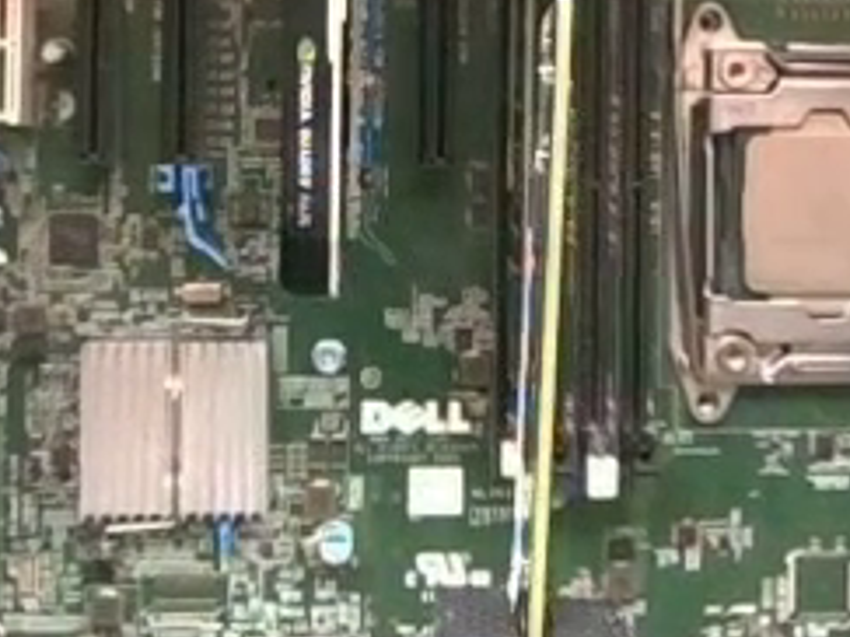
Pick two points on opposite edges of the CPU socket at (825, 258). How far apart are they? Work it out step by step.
Real span: about 8.3 cm
Edge pixels: (825, 47), (825, 386)
Span in pixels = 386 - 47 = 339 px
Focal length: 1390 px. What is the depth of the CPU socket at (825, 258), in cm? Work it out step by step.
Distance = focal length * real span / span in pixels = 1390 * 8.3 / 339 = 34.0 cm
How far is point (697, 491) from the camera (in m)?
0.342
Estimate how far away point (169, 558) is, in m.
0.333
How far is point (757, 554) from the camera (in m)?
0.343
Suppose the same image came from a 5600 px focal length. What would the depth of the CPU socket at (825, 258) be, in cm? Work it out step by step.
Distance = focal length * real span / span in pixels = 5600 * 8.3 / 339 = 137.1 cm
